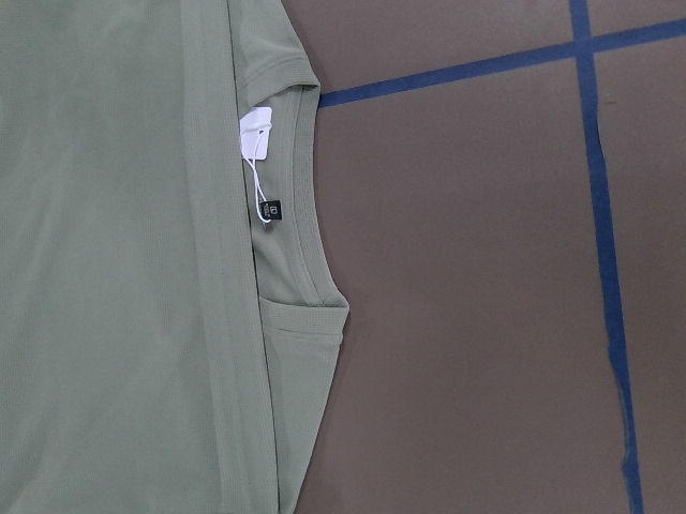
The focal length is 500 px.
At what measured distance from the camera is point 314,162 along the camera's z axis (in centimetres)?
35.6

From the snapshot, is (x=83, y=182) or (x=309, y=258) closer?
(x=309, y=258)

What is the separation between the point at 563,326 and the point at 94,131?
384 millimetres

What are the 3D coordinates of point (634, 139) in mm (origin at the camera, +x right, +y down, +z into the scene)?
(174, -70, 297)

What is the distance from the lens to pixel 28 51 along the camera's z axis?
1.436 ft

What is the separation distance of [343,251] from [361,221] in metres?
0.025

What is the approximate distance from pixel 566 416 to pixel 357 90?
252mm

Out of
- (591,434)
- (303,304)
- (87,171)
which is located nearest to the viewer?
(591,434)

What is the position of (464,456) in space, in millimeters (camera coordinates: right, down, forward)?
(77, 129, 318)

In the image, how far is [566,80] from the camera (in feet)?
1.016

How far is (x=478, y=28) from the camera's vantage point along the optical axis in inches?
12.86

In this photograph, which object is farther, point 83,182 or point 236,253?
point 83,182

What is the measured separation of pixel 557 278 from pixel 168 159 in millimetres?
294

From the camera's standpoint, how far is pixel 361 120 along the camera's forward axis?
1.135 ft

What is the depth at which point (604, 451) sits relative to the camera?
0.295m

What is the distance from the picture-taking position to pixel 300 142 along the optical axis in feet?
1.175

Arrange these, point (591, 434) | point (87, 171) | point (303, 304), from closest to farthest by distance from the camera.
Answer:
point (591, 434) < point (303, 304) < point (87, 171)

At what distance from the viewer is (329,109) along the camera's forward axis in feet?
1.159

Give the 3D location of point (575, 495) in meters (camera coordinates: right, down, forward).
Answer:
(0.139, 0.145, 0.299)

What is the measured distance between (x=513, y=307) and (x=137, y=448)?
301 mm

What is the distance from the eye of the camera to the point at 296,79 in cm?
35.6

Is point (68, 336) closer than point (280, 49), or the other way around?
point (280, 49)

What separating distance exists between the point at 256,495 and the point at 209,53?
32.8 cm
